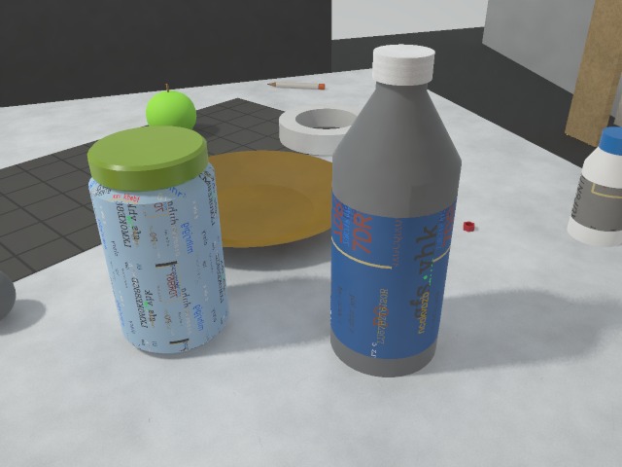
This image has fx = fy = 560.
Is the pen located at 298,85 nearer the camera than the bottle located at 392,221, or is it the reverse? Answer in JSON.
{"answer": "bottle"}
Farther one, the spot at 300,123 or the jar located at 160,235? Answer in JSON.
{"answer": "spot at 300,123"}
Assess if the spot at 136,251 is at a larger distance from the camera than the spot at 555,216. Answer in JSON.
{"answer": false}
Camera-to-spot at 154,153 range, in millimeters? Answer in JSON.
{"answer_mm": 307}
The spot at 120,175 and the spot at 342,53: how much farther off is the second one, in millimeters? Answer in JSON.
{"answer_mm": 4589}
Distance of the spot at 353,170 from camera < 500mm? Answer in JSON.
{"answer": true}
